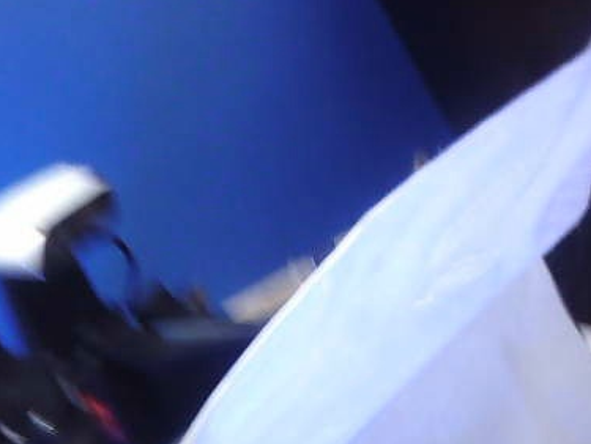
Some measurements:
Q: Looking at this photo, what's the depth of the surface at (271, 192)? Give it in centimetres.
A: Around 70.0 cm
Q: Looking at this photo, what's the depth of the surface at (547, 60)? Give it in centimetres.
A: Around 40.3 cm
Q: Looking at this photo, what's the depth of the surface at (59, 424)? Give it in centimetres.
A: Around 29.5 cm
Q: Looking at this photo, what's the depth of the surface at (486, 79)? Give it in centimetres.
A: Around 44.4 cm
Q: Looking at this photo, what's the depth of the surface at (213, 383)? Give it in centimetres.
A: Around 30.1 cm
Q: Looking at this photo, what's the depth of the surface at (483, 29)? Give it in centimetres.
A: Around 41.8 cm
